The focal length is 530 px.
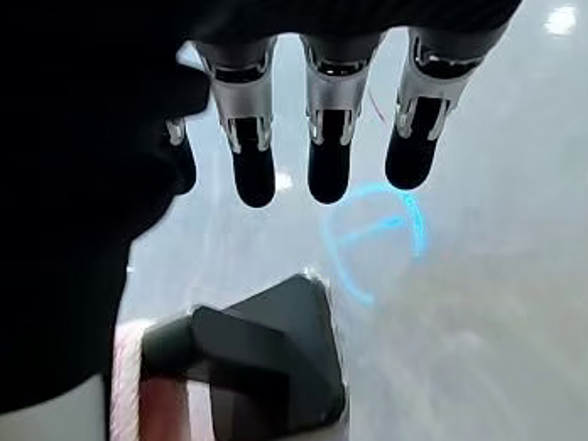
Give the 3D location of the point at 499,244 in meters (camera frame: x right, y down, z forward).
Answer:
(0.091, 0.011, 0.241)

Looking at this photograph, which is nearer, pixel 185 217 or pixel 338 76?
pixel 338 76

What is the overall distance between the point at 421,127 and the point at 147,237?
27.6 cm

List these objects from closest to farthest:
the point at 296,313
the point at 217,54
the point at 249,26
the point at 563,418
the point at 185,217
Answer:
the point at 249,26, the point at 217,54, the point at 563,418, the point at 296,313, the point at 185,217

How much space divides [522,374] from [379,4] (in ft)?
0.566

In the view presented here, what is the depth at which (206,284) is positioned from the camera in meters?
0.336

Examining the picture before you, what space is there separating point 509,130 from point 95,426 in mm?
240

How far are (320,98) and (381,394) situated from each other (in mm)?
139

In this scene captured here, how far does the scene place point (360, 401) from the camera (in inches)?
9.54

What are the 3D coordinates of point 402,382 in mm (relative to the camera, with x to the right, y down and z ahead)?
(50, 74, 235)

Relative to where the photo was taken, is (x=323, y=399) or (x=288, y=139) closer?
(x=323, y=399)

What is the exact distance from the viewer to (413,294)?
25.3 cm

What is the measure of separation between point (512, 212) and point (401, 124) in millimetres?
107

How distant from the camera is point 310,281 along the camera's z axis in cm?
28.7

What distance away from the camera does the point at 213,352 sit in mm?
229

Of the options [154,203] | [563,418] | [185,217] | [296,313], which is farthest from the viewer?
[185,217]

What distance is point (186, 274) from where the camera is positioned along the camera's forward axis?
13.78 inches

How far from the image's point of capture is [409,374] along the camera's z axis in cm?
23.5

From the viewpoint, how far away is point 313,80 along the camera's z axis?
0.162 metres

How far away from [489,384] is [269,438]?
10.9cm

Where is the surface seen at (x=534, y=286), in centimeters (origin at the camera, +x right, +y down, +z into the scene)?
(10.0, 2.8, 22.3)

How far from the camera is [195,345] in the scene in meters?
0.226
